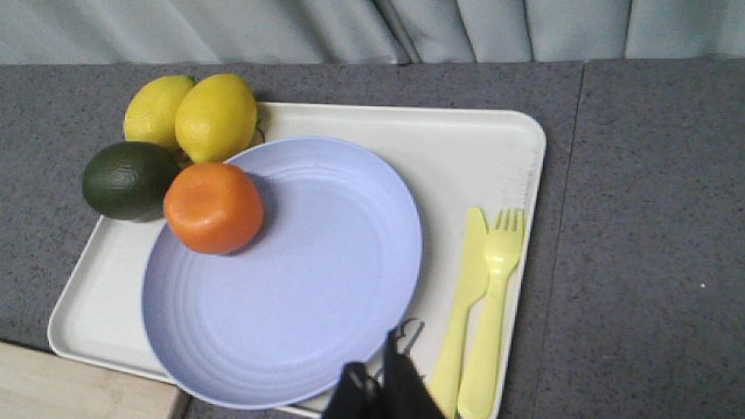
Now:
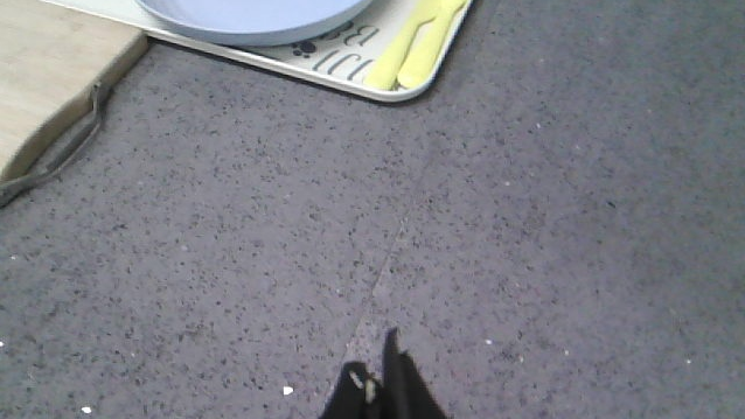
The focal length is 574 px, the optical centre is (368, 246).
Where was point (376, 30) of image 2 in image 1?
[421, 325]
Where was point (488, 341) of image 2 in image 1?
out of view
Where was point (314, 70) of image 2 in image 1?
hidden
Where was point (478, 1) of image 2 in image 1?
[533, 248]
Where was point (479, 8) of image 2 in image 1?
[535, 260]
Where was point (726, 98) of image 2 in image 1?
out of view
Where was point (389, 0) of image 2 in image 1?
[429, 269]
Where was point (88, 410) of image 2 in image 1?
out of view
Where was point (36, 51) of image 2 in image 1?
out of view
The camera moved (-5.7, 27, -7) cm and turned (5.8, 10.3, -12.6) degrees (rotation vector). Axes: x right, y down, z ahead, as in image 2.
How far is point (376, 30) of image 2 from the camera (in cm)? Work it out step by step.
Match in image 1: (421, 325)
Lens distortion: small
Without the rotation = (421, 325) rotated by (-5.8, -10.3, 12.6) degrees = (293, 384)
Parallax in y = 384 - 30 = 354 px
Pixels from centre = 384 - 246 = 138 px
Depth = (focal length * move down - pixels from centre * move ahead) / parallax = (574 * 27 - 138 * (-7)) / 354 = (15498 - (-966)) / 354 = 16464 / 354 = 46.5 cm
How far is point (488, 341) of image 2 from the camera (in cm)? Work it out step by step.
Match in image 1: out of view, so can't triangulate
Estimated depth ≈ 32.2 cm
